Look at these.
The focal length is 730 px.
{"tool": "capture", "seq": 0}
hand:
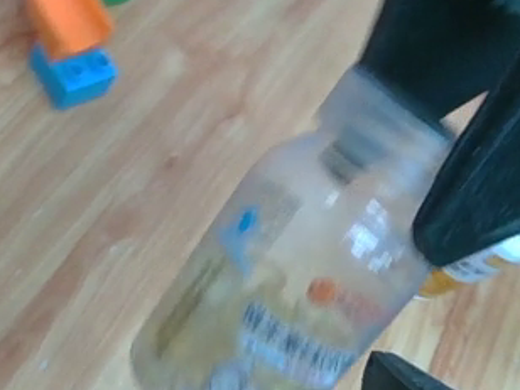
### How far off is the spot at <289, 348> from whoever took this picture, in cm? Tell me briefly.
I'd estimate 16.8 centimetres.

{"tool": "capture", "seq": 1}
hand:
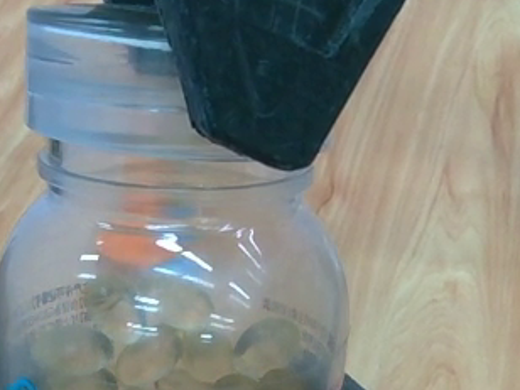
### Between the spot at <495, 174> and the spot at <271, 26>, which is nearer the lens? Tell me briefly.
The spot at <271, 26>, by the look of it.

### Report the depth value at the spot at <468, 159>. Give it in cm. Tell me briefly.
Roughly 45.0 centimetres.

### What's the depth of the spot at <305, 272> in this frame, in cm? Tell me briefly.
8.9 centimetres.

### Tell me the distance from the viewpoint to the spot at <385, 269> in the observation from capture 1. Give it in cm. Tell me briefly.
The camera is 40.7 centimetres from the spot at <385, 269> in the observation from capture 1.

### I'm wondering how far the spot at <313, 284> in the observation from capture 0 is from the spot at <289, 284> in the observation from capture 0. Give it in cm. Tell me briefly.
Close to 0.5 centimetres.

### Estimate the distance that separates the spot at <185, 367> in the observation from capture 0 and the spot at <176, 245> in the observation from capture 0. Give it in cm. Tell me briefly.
I get 20.3 centimetres.

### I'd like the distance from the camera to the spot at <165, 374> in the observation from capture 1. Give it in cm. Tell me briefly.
That's 8.0 centimetres.

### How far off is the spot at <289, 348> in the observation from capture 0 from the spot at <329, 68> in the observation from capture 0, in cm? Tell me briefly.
roughly 34.9 centimetres

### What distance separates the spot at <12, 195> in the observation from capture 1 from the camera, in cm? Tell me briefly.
That's 47.6 centimetres.

